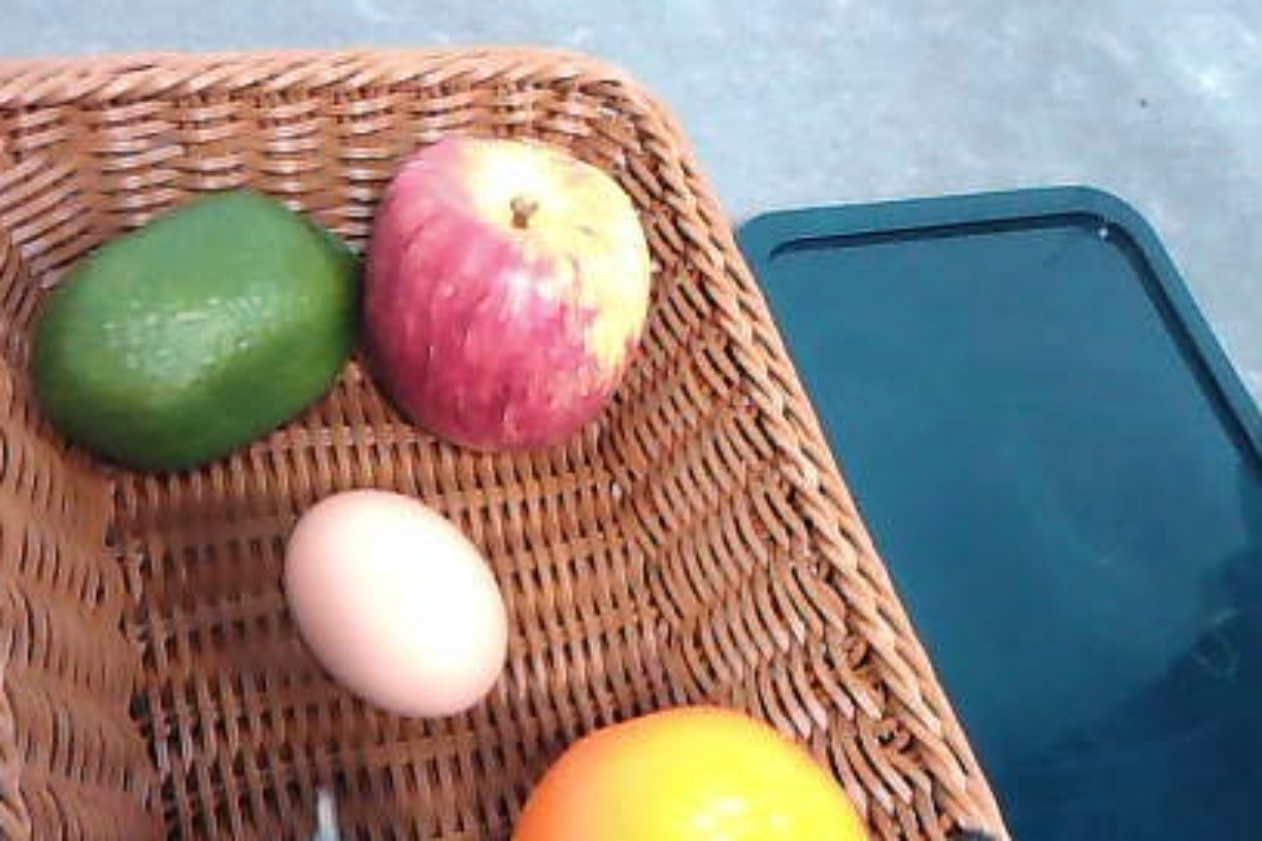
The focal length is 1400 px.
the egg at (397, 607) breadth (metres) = 0.043
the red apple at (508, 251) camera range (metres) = 0.324
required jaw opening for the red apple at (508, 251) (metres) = 0.068
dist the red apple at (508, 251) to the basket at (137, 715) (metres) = 0.136
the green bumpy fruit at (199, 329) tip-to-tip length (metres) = 0.081
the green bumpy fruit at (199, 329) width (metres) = 0.053
